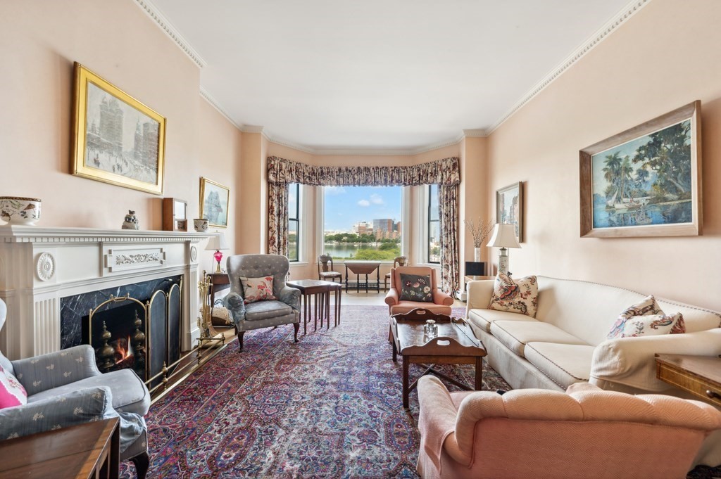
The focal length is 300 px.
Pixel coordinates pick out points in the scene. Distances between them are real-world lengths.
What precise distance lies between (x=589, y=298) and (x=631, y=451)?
7.16ft

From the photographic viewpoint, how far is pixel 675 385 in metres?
1.46

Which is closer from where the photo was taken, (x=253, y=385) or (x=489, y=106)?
(x=253, y=385)

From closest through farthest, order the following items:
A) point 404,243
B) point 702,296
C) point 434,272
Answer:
1. point 702,296
2. point 434,272
3. point 404,243

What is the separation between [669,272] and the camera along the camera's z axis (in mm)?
2199

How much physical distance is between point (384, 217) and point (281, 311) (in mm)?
4501

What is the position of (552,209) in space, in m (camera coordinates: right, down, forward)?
(2.28, -0.36, 3.62)

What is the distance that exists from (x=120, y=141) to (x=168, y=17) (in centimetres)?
129

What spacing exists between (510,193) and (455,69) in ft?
6.82

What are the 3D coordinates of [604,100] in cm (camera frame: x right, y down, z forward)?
(223, -127, 278)

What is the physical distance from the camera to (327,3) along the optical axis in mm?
2525

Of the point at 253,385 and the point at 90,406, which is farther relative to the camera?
the point at 253,385

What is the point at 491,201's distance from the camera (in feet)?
17.8

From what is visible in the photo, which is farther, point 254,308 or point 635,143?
point 254,308

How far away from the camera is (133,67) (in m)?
2.47

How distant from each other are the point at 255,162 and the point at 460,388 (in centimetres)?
479

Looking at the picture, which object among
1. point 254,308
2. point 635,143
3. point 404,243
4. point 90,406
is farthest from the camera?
point 404,243

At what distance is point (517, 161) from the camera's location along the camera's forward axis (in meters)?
4.46

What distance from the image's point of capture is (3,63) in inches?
62.3

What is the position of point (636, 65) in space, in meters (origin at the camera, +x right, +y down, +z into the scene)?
(2.22, -1.40, 2.45)

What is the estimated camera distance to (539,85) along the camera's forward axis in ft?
12.5

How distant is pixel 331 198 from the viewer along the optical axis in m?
7.43

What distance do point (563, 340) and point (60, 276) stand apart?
3433 millimetres
